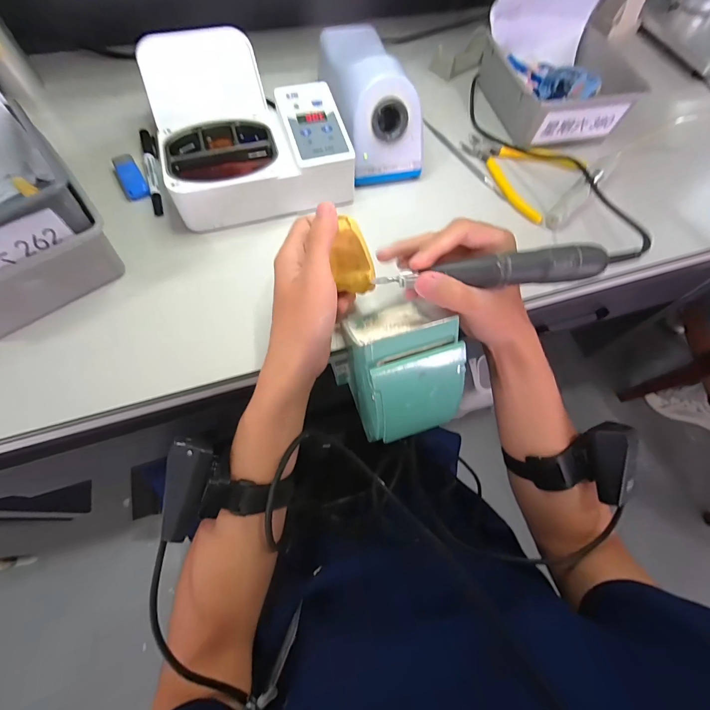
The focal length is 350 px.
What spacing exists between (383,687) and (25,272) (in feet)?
1.32

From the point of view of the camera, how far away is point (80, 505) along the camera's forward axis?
2.078ft

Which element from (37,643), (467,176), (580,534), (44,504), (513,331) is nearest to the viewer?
(513,331)

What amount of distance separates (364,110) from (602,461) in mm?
411

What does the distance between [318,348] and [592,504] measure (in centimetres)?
30.2

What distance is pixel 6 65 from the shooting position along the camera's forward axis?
17.14 inches

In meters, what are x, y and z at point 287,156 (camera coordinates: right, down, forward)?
(-0.068, -0.199, 0.347)

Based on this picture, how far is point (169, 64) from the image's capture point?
0.38 m

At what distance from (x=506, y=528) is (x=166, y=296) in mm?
476

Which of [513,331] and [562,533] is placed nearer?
[513,331]

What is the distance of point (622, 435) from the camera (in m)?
0.30

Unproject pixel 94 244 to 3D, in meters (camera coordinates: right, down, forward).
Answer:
(-0.227, -0.096, 0.301)

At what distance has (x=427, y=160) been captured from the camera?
0.44 meters

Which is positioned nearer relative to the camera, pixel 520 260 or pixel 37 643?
pixel 520 260

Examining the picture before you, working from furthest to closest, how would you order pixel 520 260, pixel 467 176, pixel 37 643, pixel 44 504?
pixel 37 643, pixel 44 504, pixel 467 176, pixel 520 260

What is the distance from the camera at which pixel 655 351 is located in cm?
129.8

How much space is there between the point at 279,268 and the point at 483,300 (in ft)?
0.52

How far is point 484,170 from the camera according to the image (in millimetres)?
426

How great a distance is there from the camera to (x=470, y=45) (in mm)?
542

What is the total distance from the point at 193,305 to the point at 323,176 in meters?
0.19

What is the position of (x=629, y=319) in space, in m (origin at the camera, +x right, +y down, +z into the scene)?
(0.568, -0.073, 0.713)

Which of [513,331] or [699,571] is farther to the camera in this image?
[699,571]

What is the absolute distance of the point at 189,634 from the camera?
25.9cm
